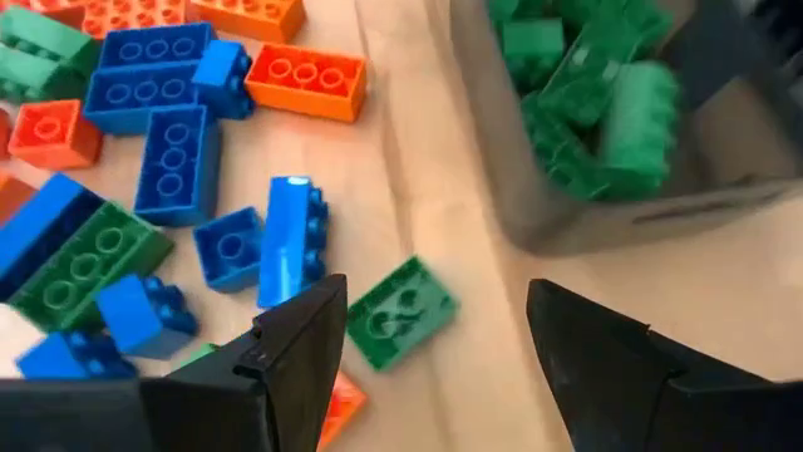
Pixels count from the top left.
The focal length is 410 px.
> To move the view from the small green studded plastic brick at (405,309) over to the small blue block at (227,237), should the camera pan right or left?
left
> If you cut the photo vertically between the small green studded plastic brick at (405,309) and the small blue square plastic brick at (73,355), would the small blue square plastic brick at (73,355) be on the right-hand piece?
no
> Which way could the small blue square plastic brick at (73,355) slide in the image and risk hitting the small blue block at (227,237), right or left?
right
